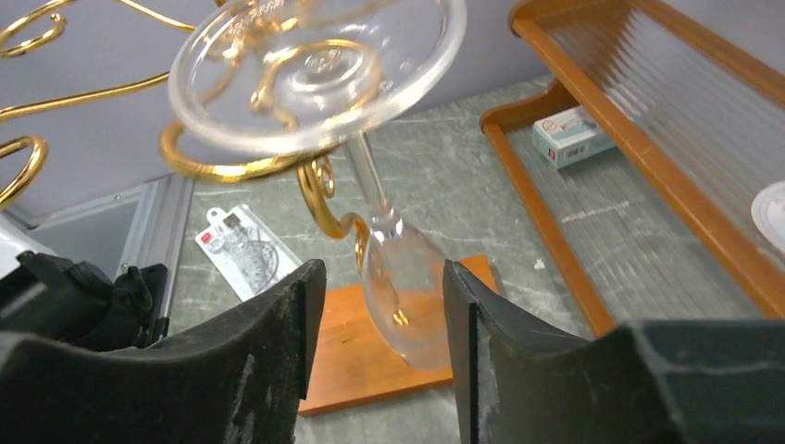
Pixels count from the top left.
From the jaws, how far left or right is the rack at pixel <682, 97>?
Right: 24.4 cm
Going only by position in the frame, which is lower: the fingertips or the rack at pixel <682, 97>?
The fingertips
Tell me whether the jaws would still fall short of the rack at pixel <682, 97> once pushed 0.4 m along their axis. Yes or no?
No
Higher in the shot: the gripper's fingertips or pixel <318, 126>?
Pixel <318, 126>
